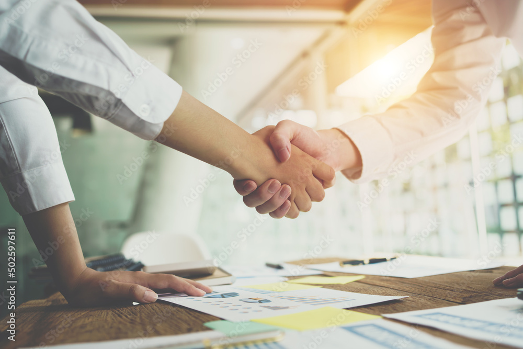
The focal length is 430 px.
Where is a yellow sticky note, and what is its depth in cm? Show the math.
Pixel: (317, 319)
Edges: (251, 320), (379, 316)
Size in pixels = √((379 - 251)² + (320 - 316)²) = 128 px
True size ≈ 11.6 cm
Depth = focal length · true size / size in pixels = 430 · 11.6 / 128 = 39.0 cm
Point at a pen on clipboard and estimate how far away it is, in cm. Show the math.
Pixel: (364, 261)
Edges: (339, 263), (396, 257)
Size in pixels = √((396 - 339)² + (263 - 257)²) = 57 px
True size ≈ 10.6 cm
Depth = focal length · true size / size in pixels = 430 · 10.6 / 57 = 80.0 cm
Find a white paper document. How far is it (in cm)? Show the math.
Pixel: (271, 302)
Edges: (160, 298), (405, 296)
Size in pixels = √((405 - 160)² + (298 - 296)²) = 245 px
True size ≈ 26.7 cm
Depth = focal length · true size / size in pixels = 430 · 26.7 / 245 = 46.9 cm
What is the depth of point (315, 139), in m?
0.813
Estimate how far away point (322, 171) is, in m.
0.806
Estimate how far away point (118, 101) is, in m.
0.482
